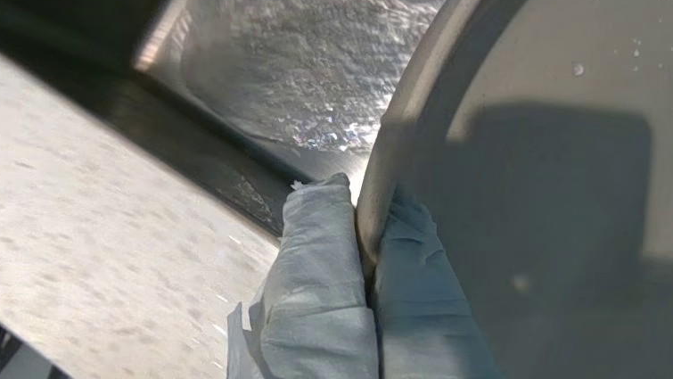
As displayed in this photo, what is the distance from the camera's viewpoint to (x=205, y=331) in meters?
0.224

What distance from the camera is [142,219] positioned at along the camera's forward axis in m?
0.227

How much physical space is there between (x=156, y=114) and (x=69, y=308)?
0.514 feet

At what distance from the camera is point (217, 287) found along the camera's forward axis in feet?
0.737

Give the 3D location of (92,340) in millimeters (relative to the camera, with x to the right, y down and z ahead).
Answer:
(-100, 62, 225)

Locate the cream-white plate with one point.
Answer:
(639, 177)

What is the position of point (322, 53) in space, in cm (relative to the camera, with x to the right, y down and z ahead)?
(-1.1, -10.0, 43.3)

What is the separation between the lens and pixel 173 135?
315mm

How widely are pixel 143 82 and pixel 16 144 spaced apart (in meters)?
0.202

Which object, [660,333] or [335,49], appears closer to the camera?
[660,333]

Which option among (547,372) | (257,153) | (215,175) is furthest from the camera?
(257,153)

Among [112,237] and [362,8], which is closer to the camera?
[112,237]

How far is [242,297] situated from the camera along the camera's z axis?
0.736 ft

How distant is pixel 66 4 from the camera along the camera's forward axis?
36.0cm

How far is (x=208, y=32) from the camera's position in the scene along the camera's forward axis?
1.432 feet

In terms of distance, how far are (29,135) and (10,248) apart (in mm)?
47

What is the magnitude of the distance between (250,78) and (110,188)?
218 millimetres

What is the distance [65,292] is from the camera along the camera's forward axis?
8.91 inches
